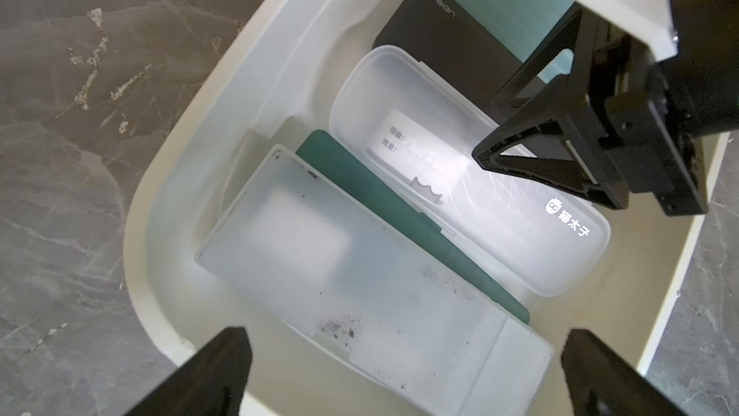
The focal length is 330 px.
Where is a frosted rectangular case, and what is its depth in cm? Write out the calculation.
Location: (359, 298)
Opposite edges: (235, 200), (524, 413)
Size in the image = √((524 − 235)² + (413 − 200)²) = 359 px
Physical size ≈ 20.8 cm
Depth = focal length × physical size ÷ size in the image = 330 × 20.8 ÷ 359 = 19.1 cm
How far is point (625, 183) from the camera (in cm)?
15.3
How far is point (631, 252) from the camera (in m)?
0.239
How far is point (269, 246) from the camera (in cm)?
17.7
